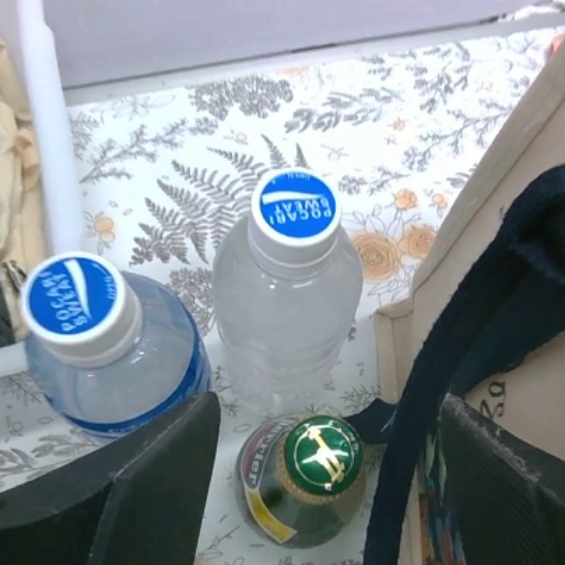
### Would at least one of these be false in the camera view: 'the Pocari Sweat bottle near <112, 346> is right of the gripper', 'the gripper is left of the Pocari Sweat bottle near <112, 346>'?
yes

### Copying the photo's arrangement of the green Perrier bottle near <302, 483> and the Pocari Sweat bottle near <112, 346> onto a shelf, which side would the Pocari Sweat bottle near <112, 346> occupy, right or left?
left

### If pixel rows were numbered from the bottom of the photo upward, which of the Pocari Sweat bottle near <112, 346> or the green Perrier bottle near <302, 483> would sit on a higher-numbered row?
the Pocari Sweat bottle

